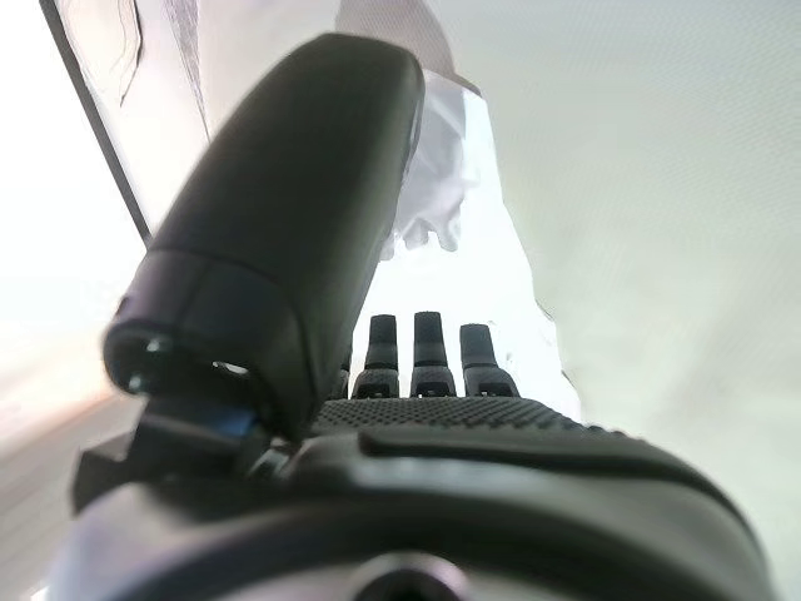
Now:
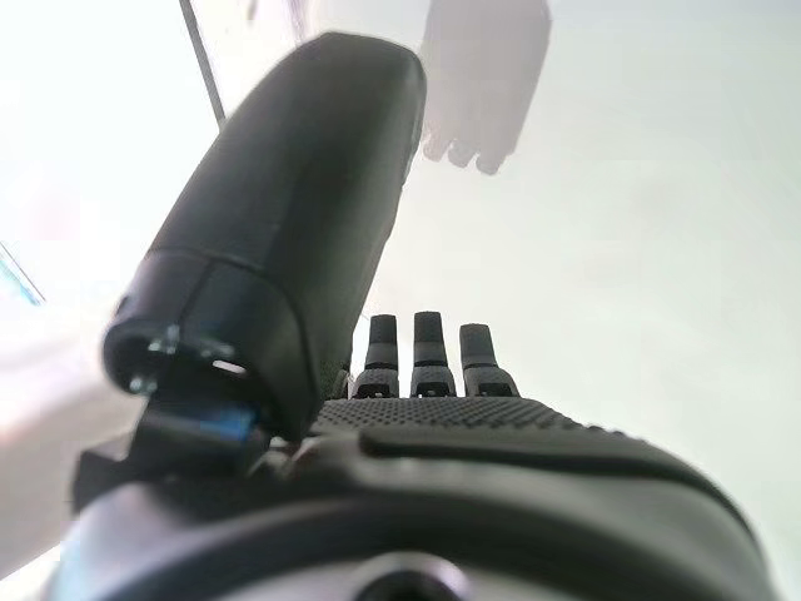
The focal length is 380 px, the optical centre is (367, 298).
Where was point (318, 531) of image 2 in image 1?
on the gripper
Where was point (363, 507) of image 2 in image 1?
on the gripper
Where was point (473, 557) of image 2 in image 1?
on the gripper
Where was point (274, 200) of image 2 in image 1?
on the gripper
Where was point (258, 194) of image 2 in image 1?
on the gripper
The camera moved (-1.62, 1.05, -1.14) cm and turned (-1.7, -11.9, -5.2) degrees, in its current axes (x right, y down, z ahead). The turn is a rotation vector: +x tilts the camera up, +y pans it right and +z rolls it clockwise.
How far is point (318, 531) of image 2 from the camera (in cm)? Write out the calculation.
Match in image 1: it moves with the camera, so can't triangulate
Depth by eye ≈ 5.1 cm
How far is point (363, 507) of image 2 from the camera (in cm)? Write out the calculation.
Match in image 1: it moves with the camera, so can't triangulate
Depth by eye ≈ 5.3 cm
